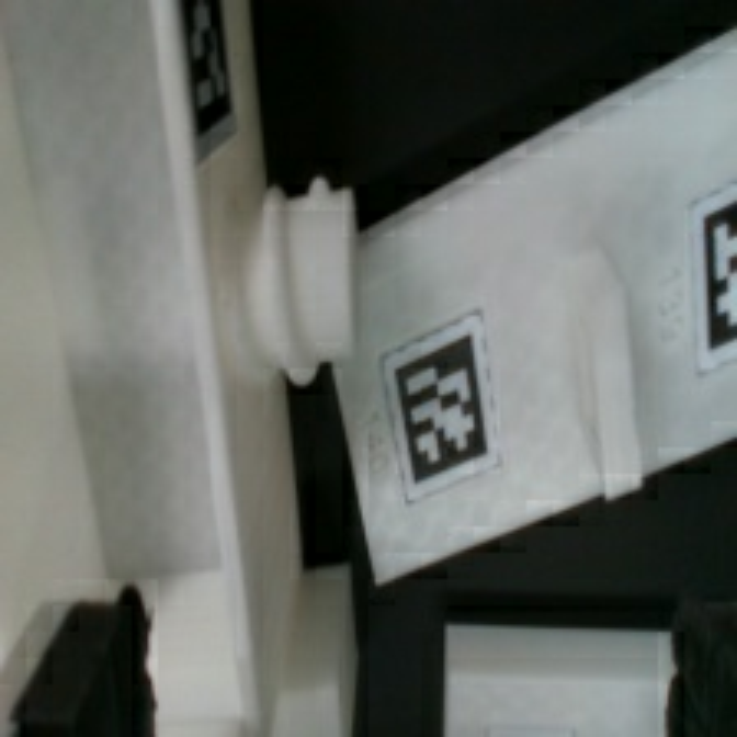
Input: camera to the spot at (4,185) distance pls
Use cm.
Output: ~12.8 centimeters
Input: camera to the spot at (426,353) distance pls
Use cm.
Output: ~13.1 centimeters
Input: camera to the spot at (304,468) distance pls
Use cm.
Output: ~15.5 centimeters
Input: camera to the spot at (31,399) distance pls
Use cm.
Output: ~13.7 centimeters
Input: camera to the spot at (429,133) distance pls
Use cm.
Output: ~13.1 centimeters
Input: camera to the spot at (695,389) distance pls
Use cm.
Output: ~12.9 centimeters
